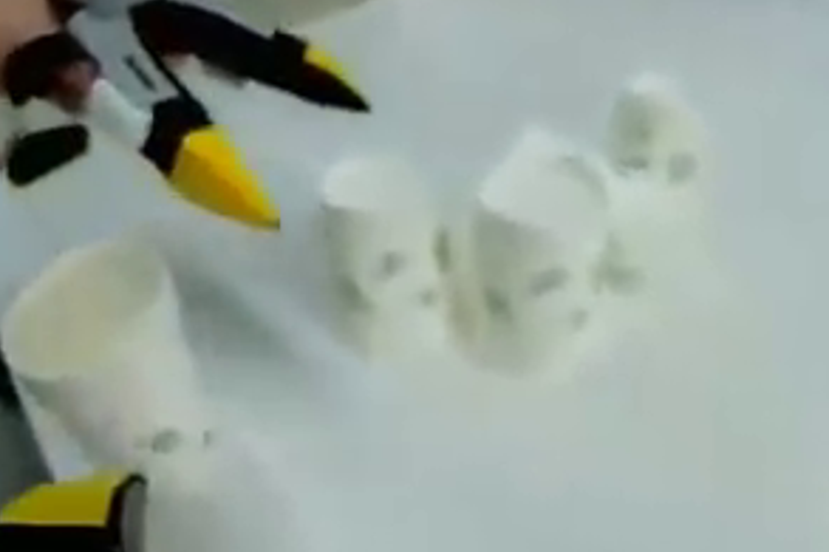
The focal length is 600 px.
(1) Planning a pinch grasp on the white paper cup at (383, 242): how wide is it, in millimeters?
Solution: 50 mm.
(2) The length of the white paper cup at (383, 242) is what, in millimeters?
Solution: 96 mm.
